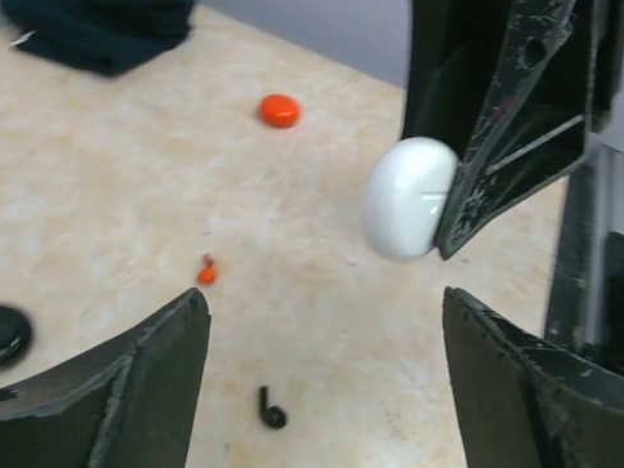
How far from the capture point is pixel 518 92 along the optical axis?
6.85 inches

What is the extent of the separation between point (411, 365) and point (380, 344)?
0.029 meters

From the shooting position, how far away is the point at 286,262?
446 mm

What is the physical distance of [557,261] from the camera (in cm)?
53.0

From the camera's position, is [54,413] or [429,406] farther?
[429,406]

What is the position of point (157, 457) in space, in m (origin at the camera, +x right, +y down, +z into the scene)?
(-0.032, 0.046, 0.105)

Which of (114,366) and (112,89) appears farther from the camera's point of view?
(112,89)

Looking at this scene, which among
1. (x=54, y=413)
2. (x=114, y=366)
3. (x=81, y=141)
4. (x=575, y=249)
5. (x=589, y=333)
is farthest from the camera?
(x=575, y=249)

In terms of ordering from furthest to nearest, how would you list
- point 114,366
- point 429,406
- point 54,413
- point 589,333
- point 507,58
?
point 589,333
point 429,406
point 507,58
point 114,366
point 54,413

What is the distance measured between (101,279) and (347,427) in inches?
8.61

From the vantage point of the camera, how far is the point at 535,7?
0.534 ft

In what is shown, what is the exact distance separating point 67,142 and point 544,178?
0.450 meters

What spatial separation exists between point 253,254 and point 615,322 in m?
0.341

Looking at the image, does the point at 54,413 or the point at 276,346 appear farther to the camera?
the point at 276,346

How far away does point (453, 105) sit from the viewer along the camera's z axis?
0.213 meters

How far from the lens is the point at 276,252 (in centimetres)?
45.1

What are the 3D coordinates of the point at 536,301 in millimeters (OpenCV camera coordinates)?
(215, 64, 474)

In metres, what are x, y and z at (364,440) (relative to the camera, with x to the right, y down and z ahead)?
(0.036, 0.143, 0.346)

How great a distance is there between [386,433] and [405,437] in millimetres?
14

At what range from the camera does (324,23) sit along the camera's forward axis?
0.787 meters

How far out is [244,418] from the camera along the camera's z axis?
34.0cm

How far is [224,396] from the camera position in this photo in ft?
1.144

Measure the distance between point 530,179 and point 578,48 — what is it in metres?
0.055
